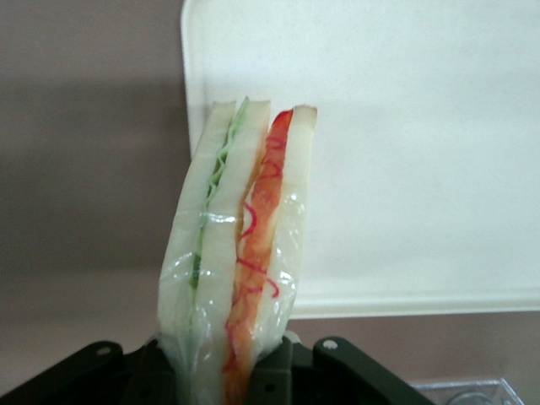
<question>Does the spot at pixel (98, 162) fall at a range of less than 10 cm from the camera?
a: No
b: Yes</question>
<answer>a</answer>
<question>How far away does the sandwich at (240, 245) sit from the point where this was shot?
a: 11 cm
b: 6 cm</question>
<answer>a</answer>
<question>Nearer to camera: the spot at pixel (470, 351), or the spot at pixel (239, 340)?
a: the spot at pixel (239, 340)
b: the spot at pixel (470, 351)</question>
<answer>a</answer>
